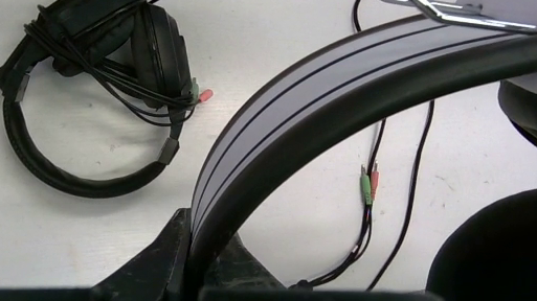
At full length, the ear cup at (157, 43) measures close to 0.076 m.
Measured in 3D, the distance from the ear cup at (157, 43) to the black headphones at (87, 23) is 0.056 m.
